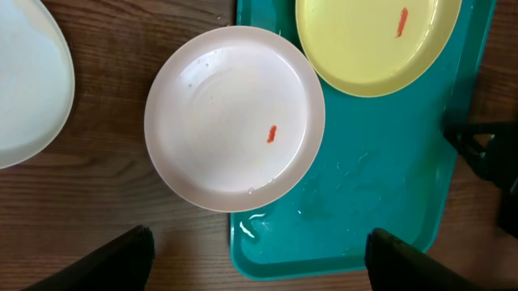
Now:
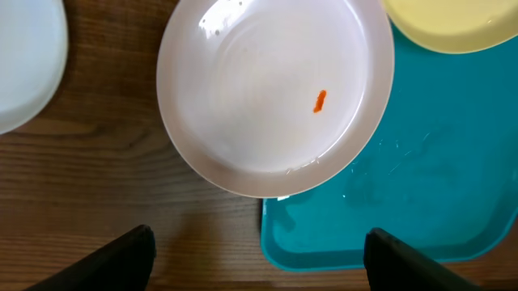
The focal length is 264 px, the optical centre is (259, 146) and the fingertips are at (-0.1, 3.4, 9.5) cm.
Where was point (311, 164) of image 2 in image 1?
[268, 184]
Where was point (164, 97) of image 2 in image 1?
[149, 133]
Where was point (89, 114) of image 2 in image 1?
[85, 148]
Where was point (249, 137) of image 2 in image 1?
[218, 163]
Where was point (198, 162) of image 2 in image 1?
[177, 184]
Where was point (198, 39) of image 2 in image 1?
[176, 90]
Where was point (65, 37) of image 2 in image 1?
[73, 88]
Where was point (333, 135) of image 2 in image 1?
[284, 160]
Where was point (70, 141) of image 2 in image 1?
[66, 171]
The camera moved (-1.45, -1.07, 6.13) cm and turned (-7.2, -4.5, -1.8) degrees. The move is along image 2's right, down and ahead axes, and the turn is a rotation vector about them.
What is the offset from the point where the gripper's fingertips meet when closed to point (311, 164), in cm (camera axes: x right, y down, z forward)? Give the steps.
In image 1: (268, 184)
Lens distortion: small
Without the rotation = (268, 184) rotated by (7.2, 4.5, 1.8) degrees = (288, 151)
Parallax in x = 288 − 311 = -23 px
Pixels from centre = 288 − 259 = 29 px
Depth = (focal length × move right − pixels from centre × move ahead) / parallax = (264 × (-1.45) − 29 × 6.13) / (-23) = (-382.8 − 177.77) / (-23) = -560.57 / (-23) = 24.4 cm
Right of the camera = (x − centre x) × depth / focal length = (311 − 259) × 24.4 / 264 = 4.8 cm
Down from the camera = (y − centre y) × depth / focal length = (164 − 146) × 24.4 / 264 = 1.7 cm
Offset = (right, down, depth) − fingertips = (4.8, 1.7, 24.4) − (-0.1, 3.4, 9.5) = (4.9, -1.7, 14.9) cm
Between the fingers? no
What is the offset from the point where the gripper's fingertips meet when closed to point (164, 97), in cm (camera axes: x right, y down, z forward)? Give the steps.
In image 1: (149, 133)
Lens distortion: small
Without the rotation = (149, 133) rotated by (7.2, 4.5, 1.8) degrees = (172, 97)
Parallax in x = 172 − 164 = 8 px, too small to triangulate
Depth ≈ 20.0 cm
Right of the camera = (x − centre x) × depth / focal length = (164 − 259) × 20.0 / 264 = -7.2 cm
Down from the camera = (y − centre y) × depth / focal length = (97 − 146) × 20.0 / 264 = -3.7 cm
Offset = (right, down, depth) − fingertips = (-7.2, -3.7, 20.0) − (-0.1, 3.4, 9.5) = (-7.1, -7.1, 10.5) cm
Between the fingers? no
